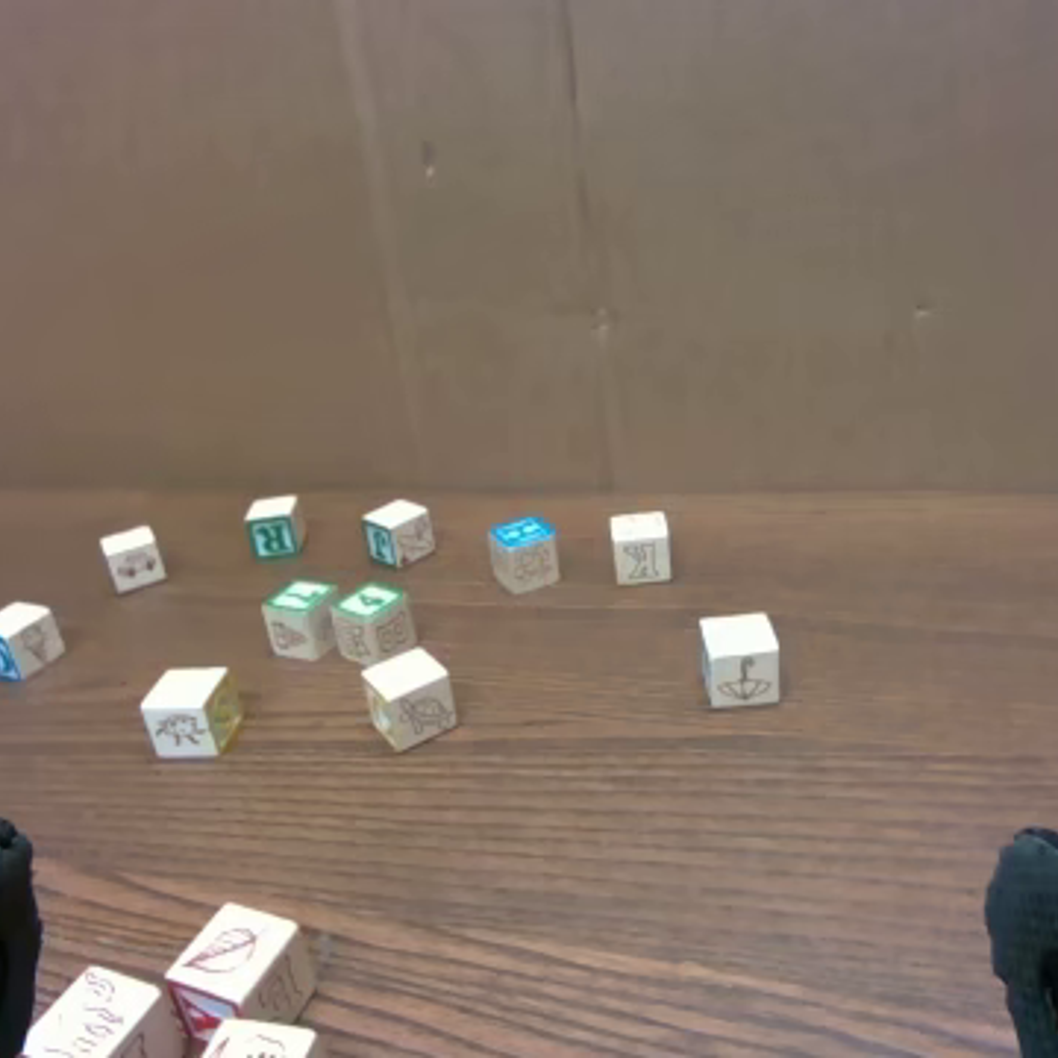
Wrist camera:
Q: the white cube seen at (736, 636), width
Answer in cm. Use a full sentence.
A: Measured across, the white cube seen at (736, 636) comes to 3.3 centimetres.
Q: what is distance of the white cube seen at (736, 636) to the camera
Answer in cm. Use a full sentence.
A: The camera sees the white cube seen at (736, 636) at a depth of 42.2 centimetres.
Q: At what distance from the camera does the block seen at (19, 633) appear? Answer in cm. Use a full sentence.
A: Seen from the camera, the block seen at (19, 633) lies at a depth of 51.4 centimetres.
